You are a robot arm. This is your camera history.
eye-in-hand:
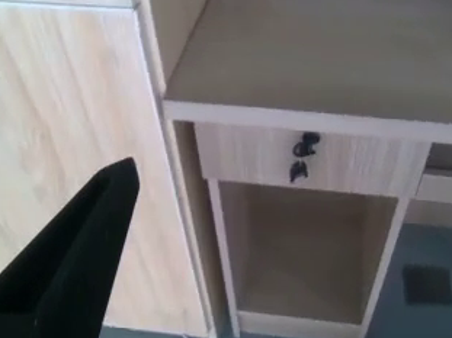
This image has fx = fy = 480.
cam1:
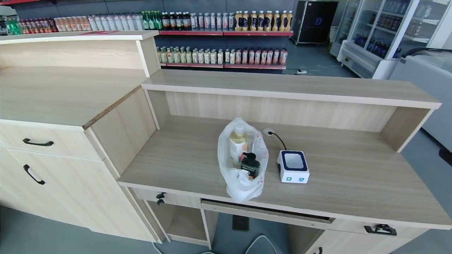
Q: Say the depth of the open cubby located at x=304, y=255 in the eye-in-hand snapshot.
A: roughly 92.9cm
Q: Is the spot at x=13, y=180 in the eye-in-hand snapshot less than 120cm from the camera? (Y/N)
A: Y
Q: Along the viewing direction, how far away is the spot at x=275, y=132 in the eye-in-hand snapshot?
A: roughly 51.6cm
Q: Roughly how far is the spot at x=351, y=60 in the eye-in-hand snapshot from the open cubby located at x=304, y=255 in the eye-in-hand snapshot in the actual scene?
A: roughly 49.0cm
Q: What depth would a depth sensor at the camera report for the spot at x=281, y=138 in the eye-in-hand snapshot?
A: roughly 52.2cm
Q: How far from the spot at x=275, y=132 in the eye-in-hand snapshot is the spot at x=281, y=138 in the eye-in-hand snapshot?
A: roughly 1.1cm
